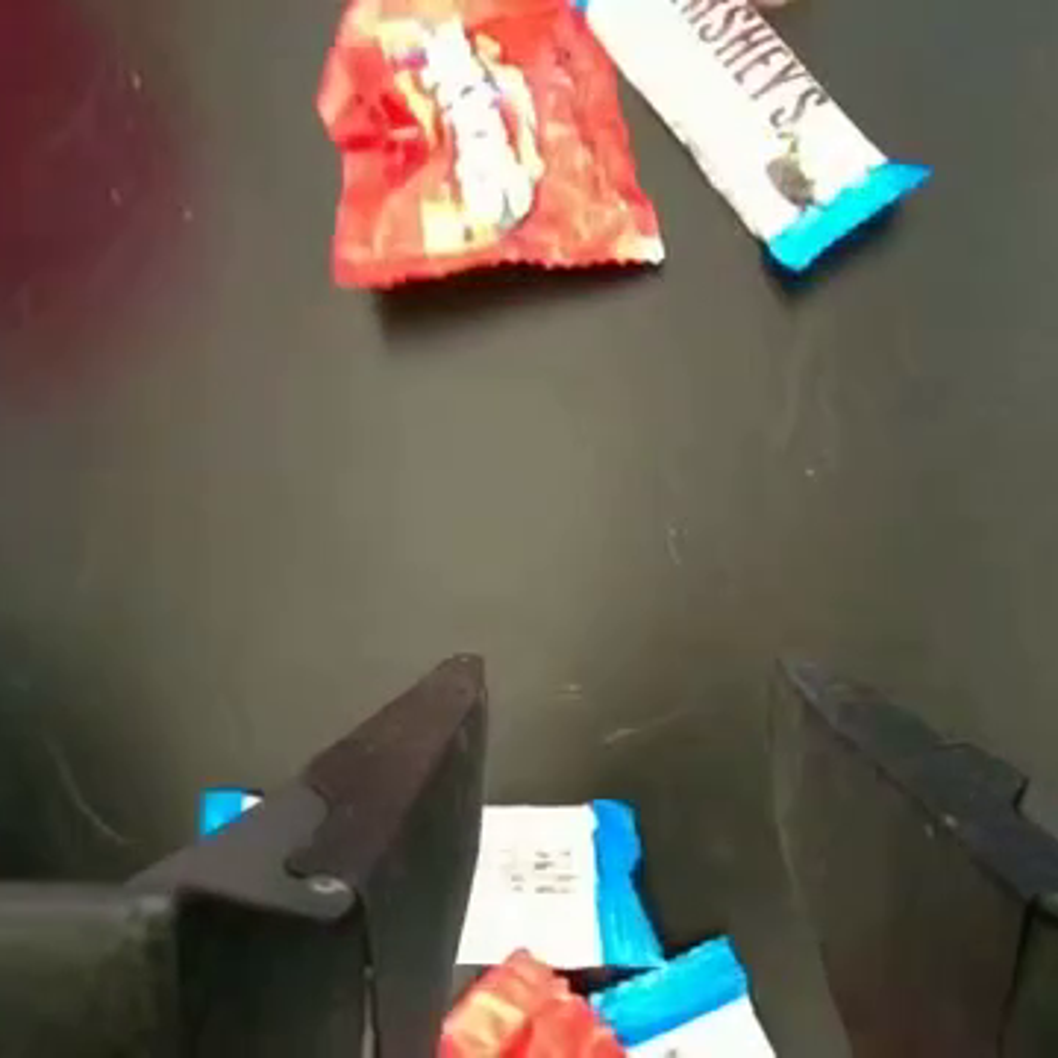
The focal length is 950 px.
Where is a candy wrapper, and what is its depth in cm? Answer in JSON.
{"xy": [471, 113], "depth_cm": 21.1}
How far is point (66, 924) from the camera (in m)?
0.036
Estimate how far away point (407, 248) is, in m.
0.203
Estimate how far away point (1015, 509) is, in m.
0.192
